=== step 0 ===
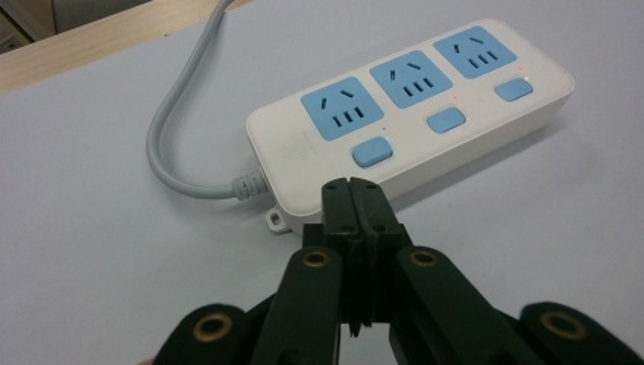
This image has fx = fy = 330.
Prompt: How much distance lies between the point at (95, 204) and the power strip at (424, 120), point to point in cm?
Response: Best guess: 19.2 centimetres.

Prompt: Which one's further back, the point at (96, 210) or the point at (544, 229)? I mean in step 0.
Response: The point at (96, 210) sits farther back.

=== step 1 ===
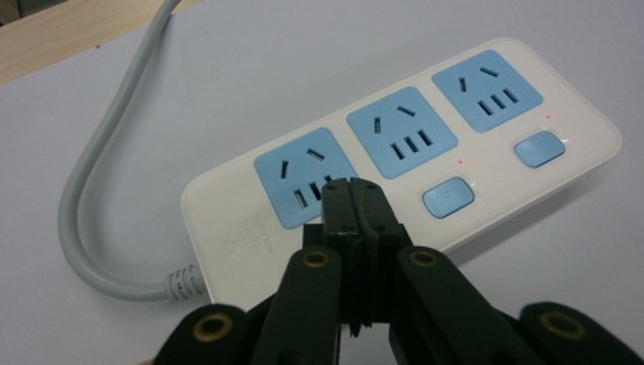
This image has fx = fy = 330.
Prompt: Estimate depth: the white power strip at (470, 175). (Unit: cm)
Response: 12.4 centimetres, roughly.

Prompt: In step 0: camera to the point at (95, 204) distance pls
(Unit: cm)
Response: Estimated at 19.2 centimetres.

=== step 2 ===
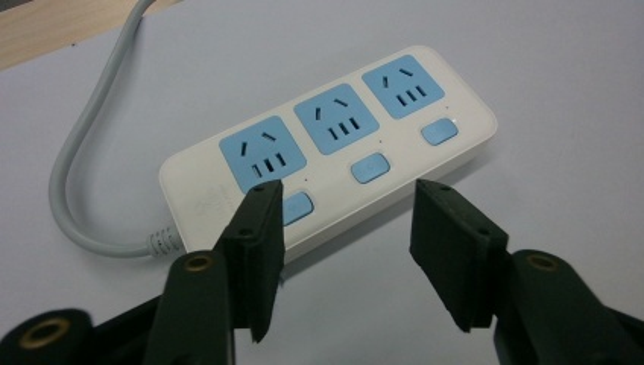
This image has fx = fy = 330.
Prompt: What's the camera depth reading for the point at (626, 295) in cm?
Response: Approximately 16.4 centimetres.

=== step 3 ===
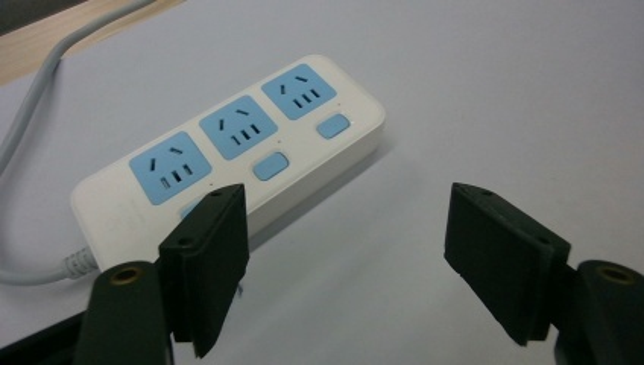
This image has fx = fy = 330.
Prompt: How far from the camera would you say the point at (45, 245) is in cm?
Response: I'd say 18.4 centimetres.

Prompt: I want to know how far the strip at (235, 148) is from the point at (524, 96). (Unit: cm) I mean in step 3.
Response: About 20.7 centimetres.

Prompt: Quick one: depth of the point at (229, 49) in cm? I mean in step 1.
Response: Estimated at 20.3 centimetres.

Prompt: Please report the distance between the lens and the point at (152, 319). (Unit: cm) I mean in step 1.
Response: 14.0 centimetres or so.

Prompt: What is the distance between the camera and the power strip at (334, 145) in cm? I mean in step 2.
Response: Roughly 16.4 centimetres from the viewpoint.

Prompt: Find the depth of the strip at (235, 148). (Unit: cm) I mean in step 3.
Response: The depth is 17.8 centimetres.

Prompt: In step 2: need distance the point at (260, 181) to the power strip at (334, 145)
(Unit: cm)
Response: My estimate is 4.1 centimetres.

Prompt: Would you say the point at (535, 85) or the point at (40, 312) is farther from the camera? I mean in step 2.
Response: It would be the point at (535, 85).

